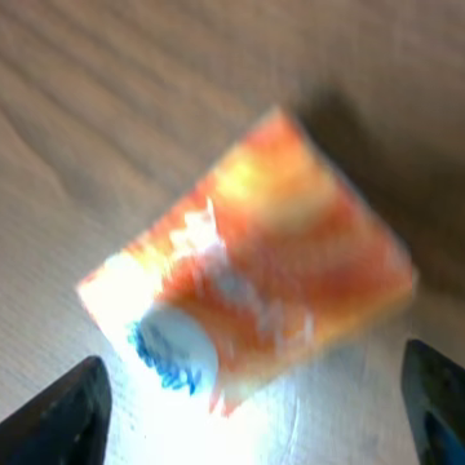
Operator: what correction lines the end effector up with the small orange pack near 247,277? horizontal and vertical
Round it. Spell it out.
Robot: zero centimetres right, two centimetres up
Operator: What's the remaining forward stroke to the small orange pack near 247,277? Round it. Spell it out.
Robot: one centimetre
